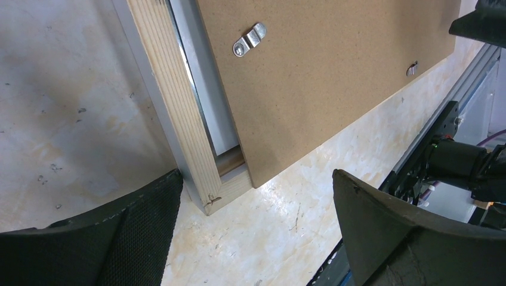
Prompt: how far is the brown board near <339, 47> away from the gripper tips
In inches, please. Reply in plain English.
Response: The straight-line distance between the gripper tips and the brown board near <339, 47> is 4.1 in.

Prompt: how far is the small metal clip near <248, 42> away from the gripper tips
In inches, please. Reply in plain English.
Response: The straight-line distance between the gripper tips and the small metal clip near <248, 42> is 2.9 in.

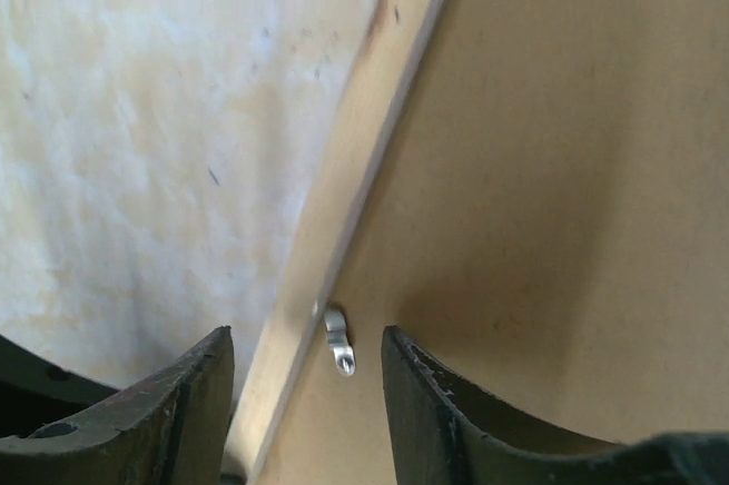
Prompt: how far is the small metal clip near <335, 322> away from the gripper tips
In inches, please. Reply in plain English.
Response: The straight-line distance between the gripper tips and the small metal clip near <335, 322> is 0.6 in.

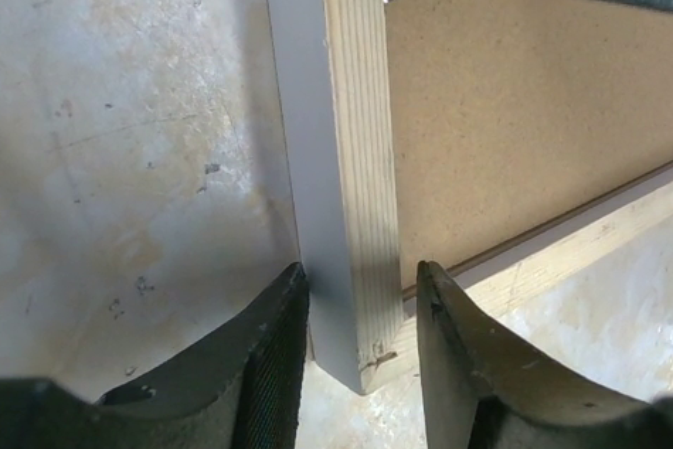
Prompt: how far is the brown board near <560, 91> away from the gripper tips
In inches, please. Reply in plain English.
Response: The straight-line distance between the gripper tips and the brown board near <560, 91> is 3.9 in.

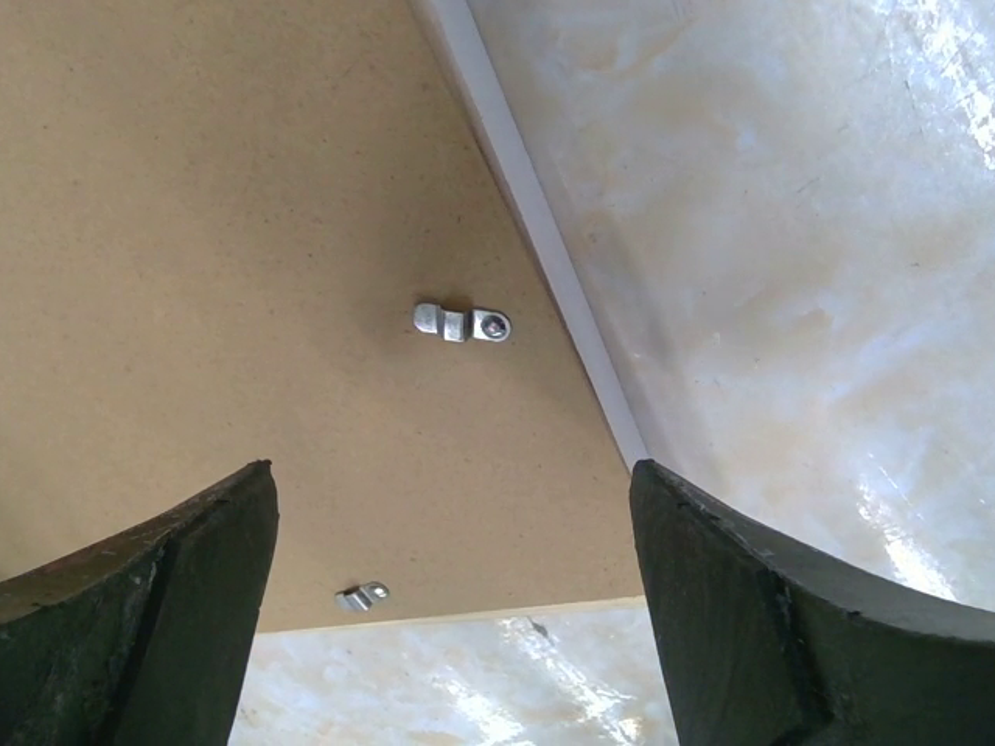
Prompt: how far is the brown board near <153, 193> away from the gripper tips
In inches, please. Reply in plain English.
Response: The straight-line distance between the gripper tips and the brown board near <153, 193> is 3.9 in.

